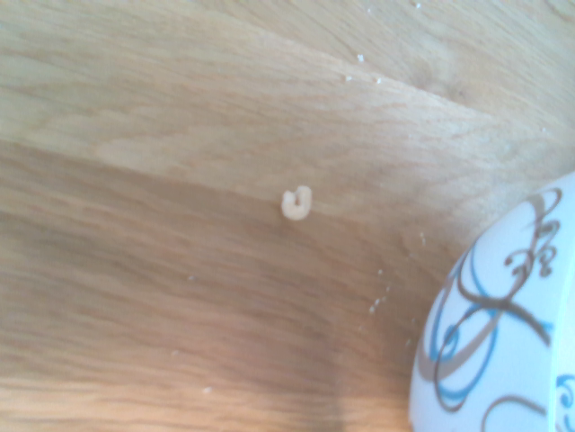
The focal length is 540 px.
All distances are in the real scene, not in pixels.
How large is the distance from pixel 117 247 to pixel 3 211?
0.081 feet

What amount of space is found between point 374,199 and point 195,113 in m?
0.059

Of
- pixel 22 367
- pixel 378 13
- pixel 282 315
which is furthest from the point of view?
pixel 378 13

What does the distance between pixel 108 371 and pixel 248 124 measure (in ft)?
0.231

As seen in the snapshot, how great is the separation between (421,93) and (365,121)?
1.05 inches

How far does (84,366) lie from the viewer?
0.392 ft

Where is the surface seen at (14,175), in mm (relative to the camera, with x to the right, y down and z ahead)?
(-59, -8, 119)

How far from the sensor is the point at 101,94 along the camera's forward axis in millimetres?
130

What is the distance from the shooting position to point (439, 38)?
0.616 ft

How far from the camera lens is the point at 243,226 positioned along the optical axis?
0.142 meters

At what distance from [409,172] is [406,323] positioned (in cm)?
4.6

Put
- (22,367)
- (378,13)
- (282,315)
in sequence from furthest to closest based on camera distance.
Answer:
(378,13) > (282,315) > (22,367)

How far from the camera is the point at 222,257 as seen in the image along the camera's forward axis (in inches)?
5.43

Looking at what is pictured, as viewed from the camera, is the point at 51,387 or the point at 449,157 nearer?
the point at 51,387

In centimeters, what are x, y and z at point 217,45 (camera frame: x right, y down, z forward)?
(-1.9, -4.4, 14.7)

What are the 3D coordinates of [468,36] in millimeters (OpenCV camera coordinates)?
(64, -62, 195)

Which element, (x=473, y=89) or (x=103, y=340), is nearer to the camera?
(x=103, y=340)

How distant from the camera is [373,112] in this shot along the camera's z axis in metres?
0.168

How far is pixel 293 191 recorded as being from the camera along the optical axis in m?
0.150

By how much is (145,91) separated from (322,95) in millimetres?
52

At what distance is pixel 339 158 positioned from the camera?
0.523ft

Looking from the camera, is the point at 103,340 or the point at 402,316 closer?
the point at 103,340

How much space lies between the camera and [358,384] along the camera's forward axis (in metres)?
0.150
